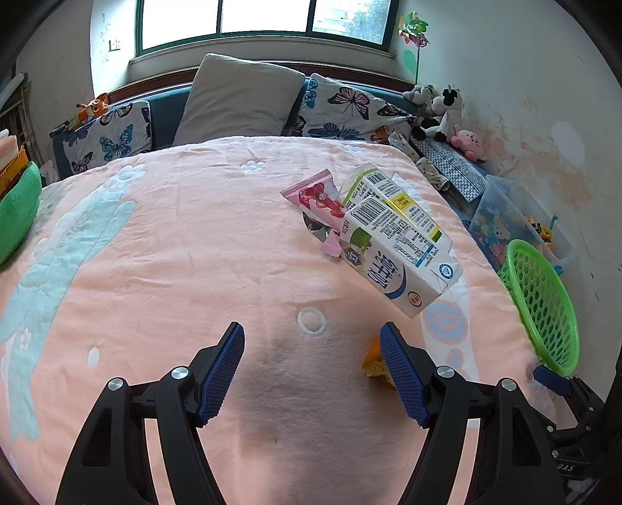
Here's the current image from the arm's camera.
- the spot at column 169, row 298 depth value: 8.0 inches
- the spot at column 176, row 387 camera distance: 2.6 inches
- range delta the spot at column 152, row 112 minus the spot at column 240, row 313: 23.5 inches
- which nearer the spot at column 335, row 211 or the spot at column 326, row 459: The spot at column 326, row 459
- the spot at column 272, row 130–the spot at column 326, row 459 distance: 43.9 inches
